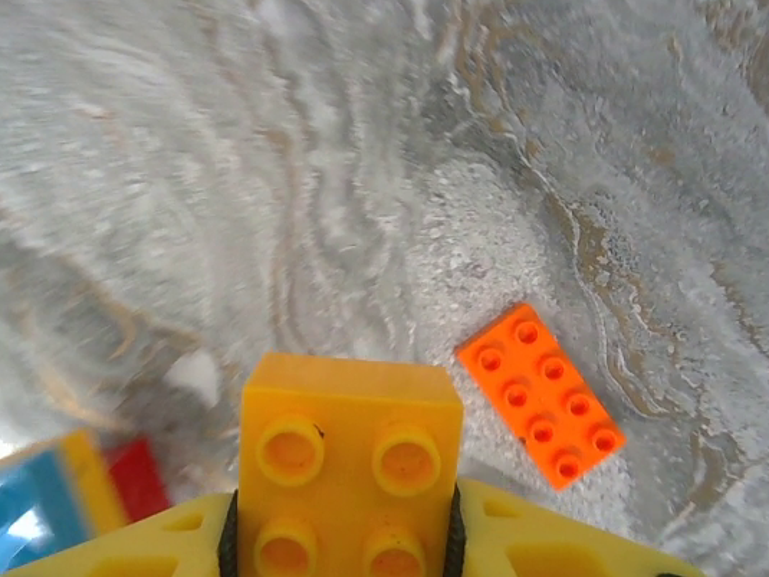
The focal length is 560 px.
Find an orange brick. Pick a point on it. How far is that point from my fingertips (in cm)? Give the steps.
Where the fingertips would meet: at (338, 517), depth ~ 9.3 cm
Orange brick: at (539, 394), depth ~ 20.0 cm
Forward = object depth - fingertip depth = 20.0 - 9.3 = 10.7 cm
Right of the fingertips ~ 7.3 cm
Down from the fingertips ~ -0.3 cm
Straight-line distance = sqrt(forward**2 + right**2 + down**2) = sqrt(10.7**2 + 7.3**2 + (-0.3)**2) = 13.0 cm
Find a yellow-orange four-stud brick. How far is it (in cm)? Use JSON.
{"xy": [352, 462], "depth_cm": 8.3}
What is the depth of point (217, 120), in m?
0.20
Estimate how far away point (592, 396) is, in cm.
20.0
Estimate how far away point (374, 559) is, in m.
0.08
